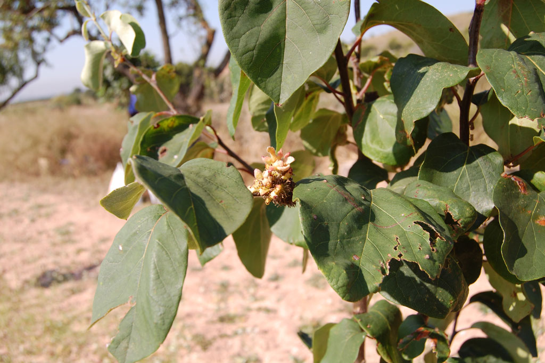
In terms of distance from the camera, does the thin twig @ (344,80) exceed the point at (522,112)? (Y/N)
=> Y.
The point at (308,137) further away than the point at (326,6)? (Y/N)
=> Y.
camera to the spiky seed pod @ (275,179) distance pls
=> 33 cm.
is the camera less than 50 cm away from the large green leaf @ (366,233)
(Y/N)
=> Y.
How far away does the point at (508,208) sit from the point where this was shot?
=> 34 cm.
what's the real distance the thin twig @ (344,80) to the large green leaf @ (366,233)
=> 16 cm.
